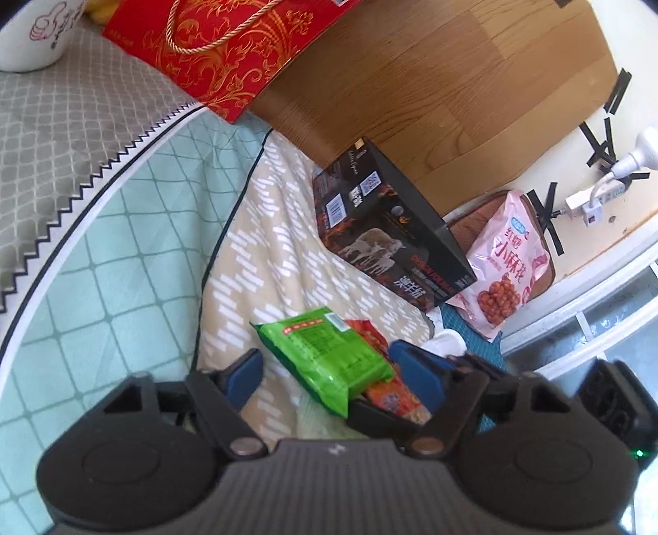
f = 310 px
| range the power strip located at (578, 202) to the green snack packet located at (329, 362) | 570 millimeters. |
| the power strip located at (578, 202) camera distance | 430 millimeters. |
| the green snack packet located at (329, 362) distance from viewpoint | 154 millimeters. |
| the wooden headboard located at (432, 82) depth estimate | 327 millimeters. |
| distance between the wooden headboard located at (432, 82) and the pink snack bag located at (501, 268) | 307 millimeters. |
